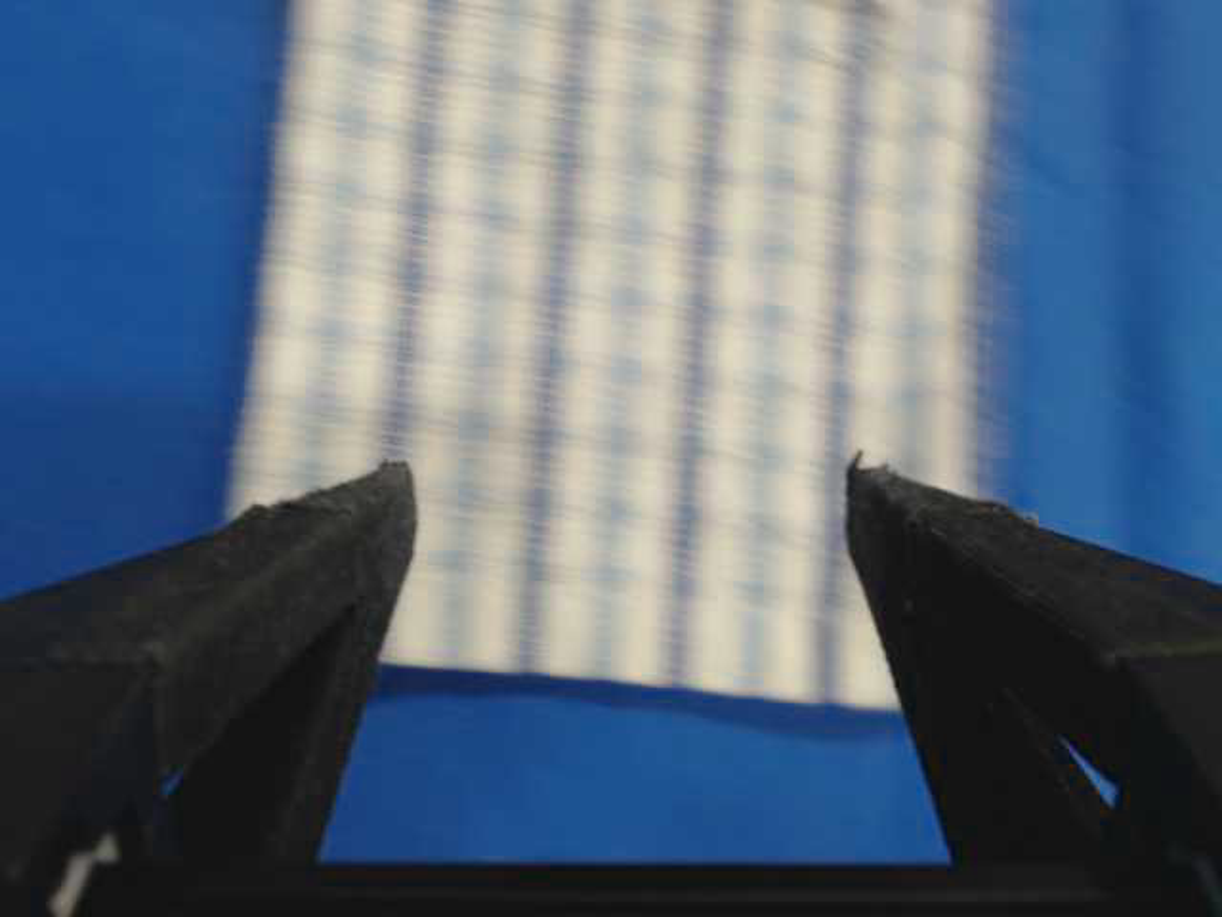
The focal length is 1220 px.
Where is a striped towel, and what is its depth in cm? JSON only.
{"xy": [617, 266], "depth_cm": 24.1}
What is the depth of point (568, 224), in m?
0.241
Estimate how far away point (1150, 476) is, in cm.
23.3
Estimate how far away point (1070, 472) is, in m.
0.233
